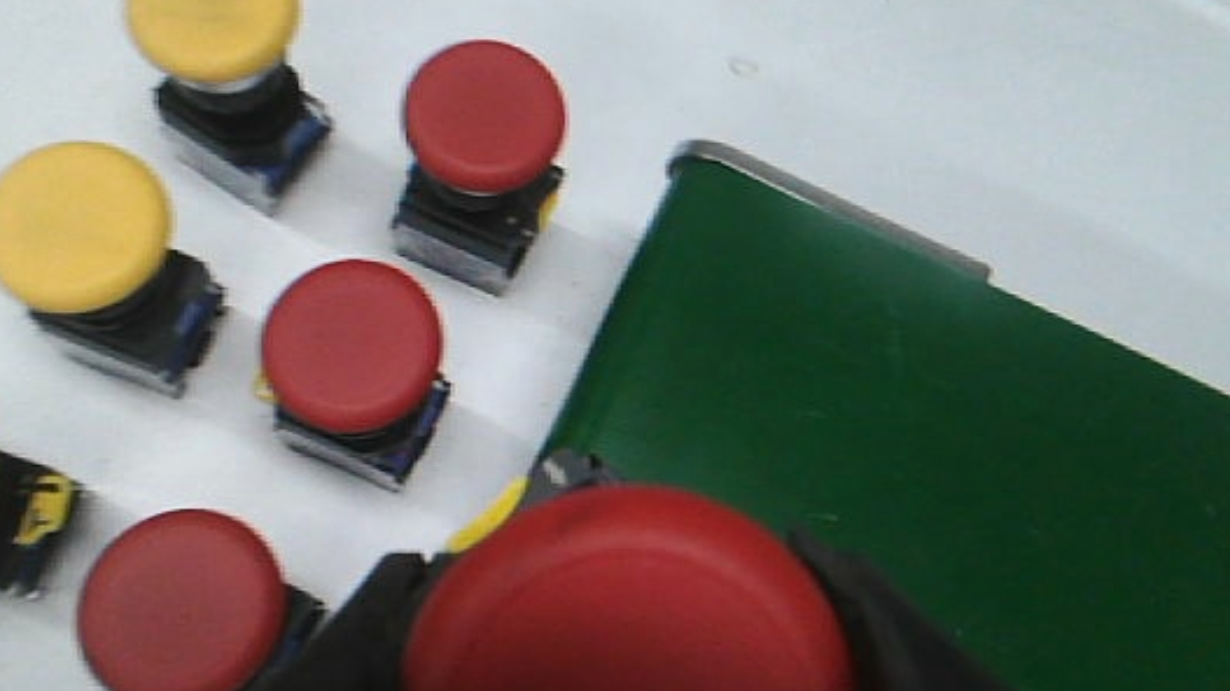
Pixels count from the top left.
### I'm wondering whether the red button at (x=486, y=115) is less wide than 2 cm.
no

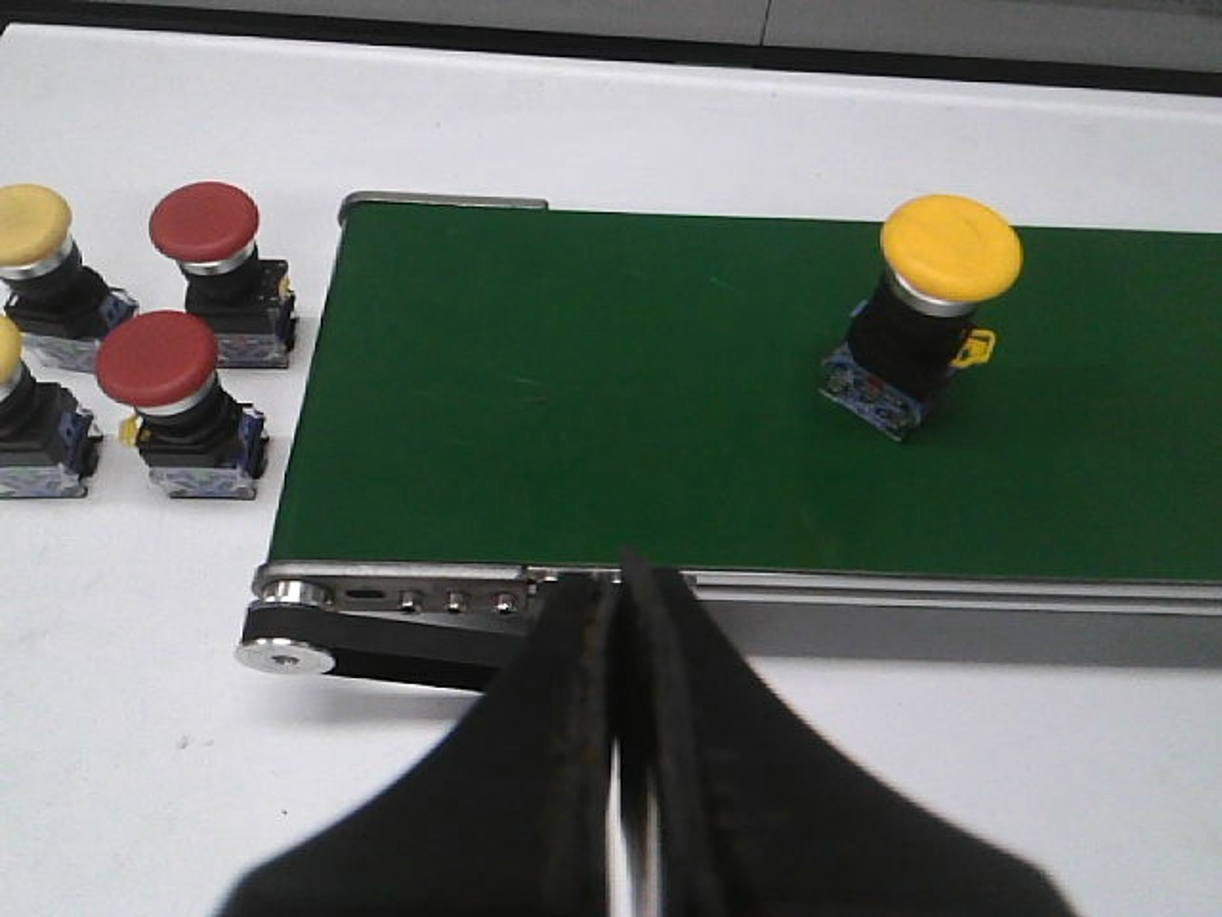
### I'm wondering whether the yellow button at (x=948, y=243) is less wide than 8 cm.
yes

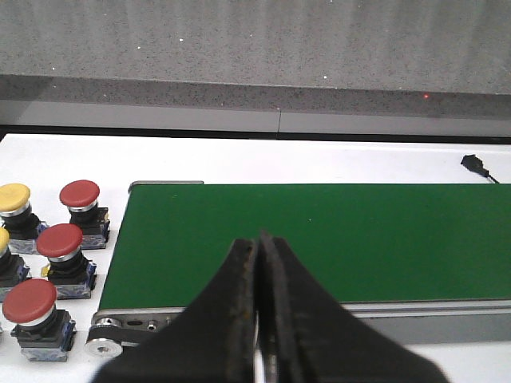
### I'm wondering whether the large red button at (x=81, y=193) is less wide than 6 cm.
yes

